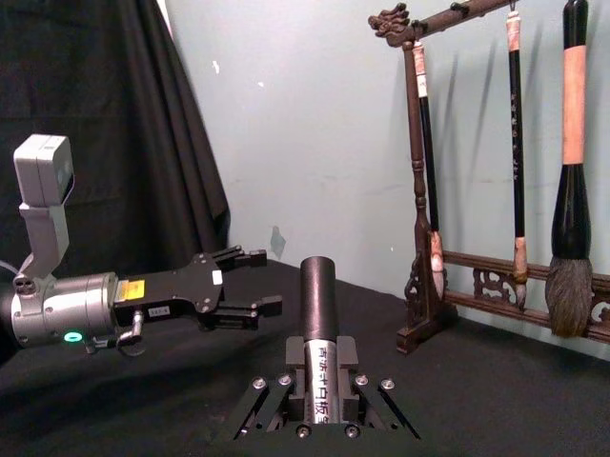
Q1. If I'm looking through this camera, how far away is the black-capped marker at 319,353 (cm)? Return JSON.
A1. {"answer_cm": 15.0}

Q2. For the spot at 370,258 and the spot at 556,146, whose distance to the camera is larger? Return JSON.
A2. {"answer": "spot at 370,258"}

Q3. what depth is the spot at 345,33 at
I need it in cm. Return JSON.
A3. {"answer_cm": 52.5}

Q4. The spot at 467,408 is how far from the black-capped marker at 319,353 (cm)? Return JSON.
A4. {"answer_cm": 24.3}

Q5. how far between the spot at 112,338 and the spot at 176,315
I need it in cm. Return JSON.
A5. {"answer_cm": 6.9}

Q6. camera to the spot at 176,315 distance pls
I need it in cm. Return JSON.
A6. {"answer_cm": 34.1}

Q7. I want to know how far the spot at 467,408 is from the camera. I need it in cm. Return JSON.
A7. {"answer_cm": 32.2}

